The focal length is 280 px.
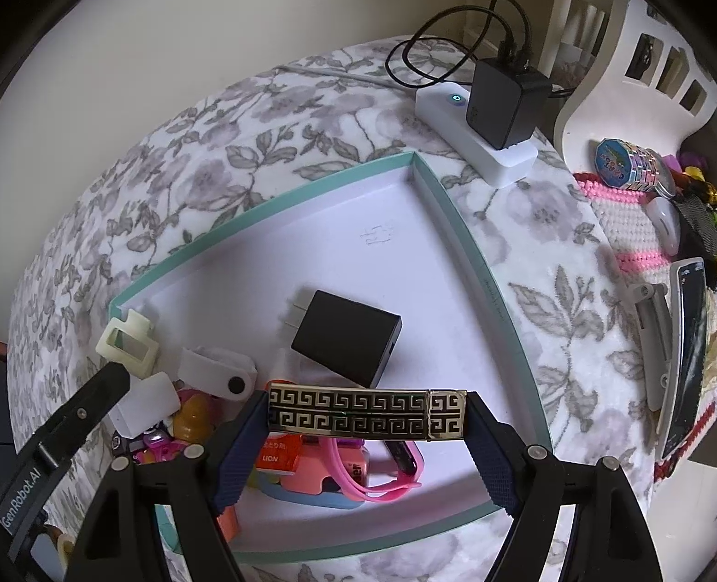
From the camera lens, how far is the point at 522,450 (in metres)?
0.067

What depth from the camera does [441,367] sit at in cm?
16.5

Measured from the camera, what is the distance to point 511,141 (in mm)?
167

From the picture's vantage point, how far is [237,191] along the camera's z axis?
0.761 ft

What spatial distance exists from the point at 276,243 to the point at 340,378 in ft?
0.358

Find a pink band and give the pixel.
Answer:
(357, 481)

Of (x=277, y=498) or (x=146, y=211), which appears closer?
(x=277, y=498)

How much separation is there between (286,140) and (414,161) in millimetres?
134

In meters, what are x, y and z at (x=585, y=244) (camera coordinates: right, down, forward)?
(0.185, -0.043, 0.176)

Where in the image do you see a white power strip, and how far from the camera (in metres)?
[466,140], 0.194 metres

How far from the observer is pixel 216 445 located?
0.070 meters

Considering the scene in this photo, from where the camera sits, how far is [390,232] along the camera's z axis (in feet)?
0.643

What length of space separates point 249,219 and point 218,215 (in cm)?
6.1

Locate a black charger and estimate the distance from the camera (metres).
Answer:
(346, 334), 0.150 metres

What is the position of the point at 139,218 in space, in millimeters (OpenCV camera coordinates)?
(-254, -92, 252)

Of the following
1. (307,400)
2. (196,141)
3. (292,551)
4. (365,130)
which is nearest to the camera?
(307,400)

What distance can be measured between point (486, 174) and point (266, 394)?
215 millimetres

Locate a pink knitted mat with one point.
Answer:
[634, 223]

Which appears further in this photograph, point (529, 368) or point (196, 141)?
point (196, 141)

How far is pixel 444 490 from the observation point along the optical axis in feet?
0.461

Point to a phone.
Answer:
(687, 352)

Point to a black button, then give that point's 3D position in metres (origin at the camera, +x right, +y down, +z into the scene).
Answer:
(236, 385), at (-0.068, 0.051, 0.140)

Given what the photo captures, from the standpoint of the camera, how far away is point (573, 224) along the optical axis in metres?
0.183
